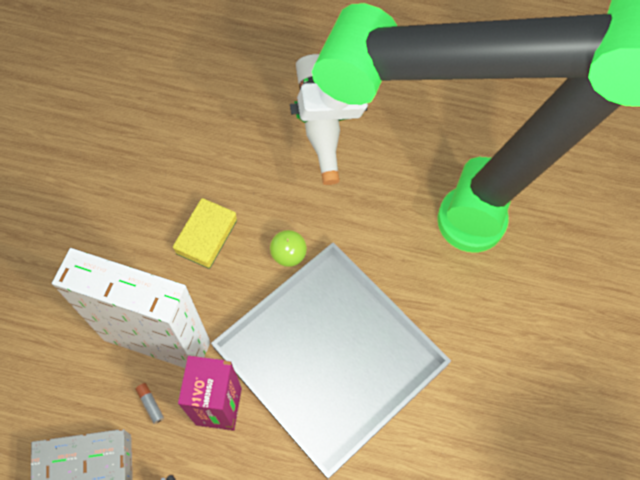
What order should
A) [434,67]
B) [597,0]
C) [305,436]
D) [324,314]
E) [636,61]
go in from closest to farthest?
[636,61] → [434,67] → [305,436] → [324,314] → [597,0]

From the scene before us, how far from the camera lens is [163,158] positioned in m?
1.46

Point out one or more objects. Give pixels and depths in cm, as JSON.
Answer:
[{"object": "tray", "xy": [330, 358], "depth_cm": 129.0}, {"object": "box", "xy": [133, 308], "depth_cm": 102.4}]

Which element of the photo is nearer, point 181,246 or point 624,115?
point 181,246

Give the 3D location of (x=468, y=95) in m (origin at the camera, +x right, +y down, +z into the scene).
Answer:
(0.312, -0.304, 1.528)

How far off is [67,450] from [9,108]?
73.3cm

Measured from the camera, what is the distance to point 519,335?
131.4 cm

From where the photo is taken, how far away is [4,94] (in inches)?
59.64

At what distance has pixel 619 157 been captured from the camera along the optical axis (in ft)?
4.82

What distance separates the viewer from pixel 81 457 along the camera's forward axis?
3.819ft

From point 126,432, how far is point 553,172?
37.11 inches

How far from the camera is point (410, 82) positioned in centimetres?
154.0

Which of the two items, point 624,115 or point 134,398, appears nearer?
point 134,398

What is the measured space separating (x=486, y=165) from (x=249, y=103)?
0.54m

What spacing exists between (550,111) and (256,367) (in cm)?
65.1

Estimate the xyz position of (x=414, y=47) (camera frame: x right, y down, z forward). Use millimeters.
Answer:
(128, -261, 985)

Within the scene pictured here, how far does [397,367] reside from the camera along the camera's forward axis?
128.5 centimetres

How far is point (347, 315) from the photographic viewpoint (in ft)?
4.34
